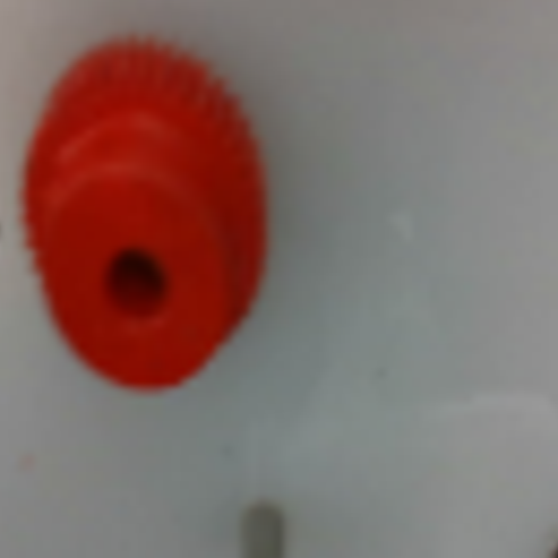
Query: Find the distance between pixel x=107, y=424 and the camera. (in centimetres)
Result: 31.3 centimetres
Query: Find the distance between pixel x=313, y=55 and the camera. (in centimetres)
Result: 24.2 centimetres
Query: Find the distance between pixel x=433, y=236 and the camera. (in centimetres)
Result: 26.7 centimetres
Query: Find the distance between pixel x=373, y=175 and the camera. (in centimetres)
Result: 25.7 centimetres
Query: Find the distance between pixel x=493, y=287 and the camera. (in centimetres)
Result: 27.5 centimetres
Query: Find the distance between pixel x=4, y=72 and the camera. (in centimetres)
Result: 24.7 centimetres
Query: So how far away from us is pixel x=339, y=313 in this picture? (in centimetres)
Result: 28.1 centimetres
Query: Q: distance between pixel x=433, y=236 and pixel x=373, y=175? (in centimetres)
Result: 3.7 centimetres
